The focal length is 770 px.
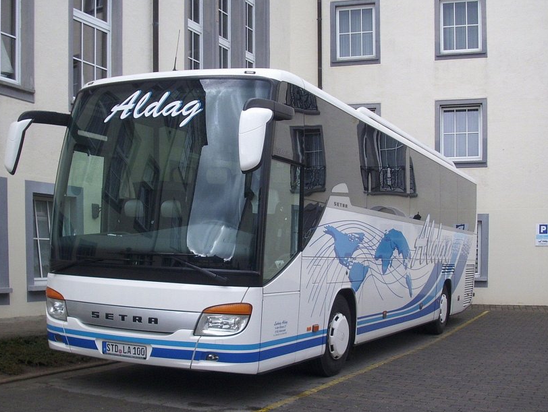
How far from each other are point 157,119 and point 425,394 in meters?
4.12

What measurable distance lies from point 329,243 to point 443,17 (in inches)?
667

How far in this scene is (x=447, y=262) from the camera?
15.0 meters

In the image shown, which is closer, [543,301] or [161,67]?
[161,67]

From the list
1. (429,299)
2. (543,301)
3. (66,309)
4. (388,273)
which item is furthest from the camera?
(543,301)

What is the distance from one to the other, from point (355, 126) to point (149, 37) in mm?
7805

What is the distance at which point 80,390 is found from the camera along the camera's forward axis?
313 inches

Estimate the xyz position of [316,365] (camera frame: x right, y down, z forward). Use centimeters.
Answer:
(49, 187, 899)

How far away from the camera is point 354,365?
10.5 meters

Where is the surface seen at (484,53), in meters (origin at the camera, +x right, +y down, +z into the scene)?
(6.36, -4.60, 23.28)

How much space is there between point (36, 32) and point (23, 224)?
3.33m

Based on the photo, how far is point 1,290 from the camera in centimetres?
1223

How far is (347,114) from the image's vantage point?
9.72m

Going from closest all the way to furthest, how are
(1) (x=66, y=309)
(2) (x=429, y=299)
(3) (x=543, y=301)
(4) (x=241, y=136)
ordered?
(4) (x=241, y=136)
(1) (x=66, y=309)
(2) (x=429, y=299)
(3) (x=543, y=301)

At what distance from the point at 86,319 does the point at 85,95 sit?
7.88 ft

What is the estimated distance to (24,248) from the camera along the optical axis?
12.9 meters

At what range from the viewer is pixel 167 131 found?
7.51 metres

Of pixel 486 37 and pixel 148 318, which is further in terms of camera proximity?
pixel 486 37

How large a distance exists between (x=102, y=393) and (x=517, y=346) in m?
7.96

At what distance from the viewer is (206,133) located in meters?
7.39

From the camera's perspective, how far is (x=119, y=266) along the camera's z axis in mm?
7410

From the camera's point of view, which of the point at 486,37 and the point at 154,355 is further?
the point at 486,37

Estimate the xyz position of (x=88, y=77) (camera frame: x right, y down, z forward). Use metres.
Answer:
(-3.58, -2.48, 14.78)
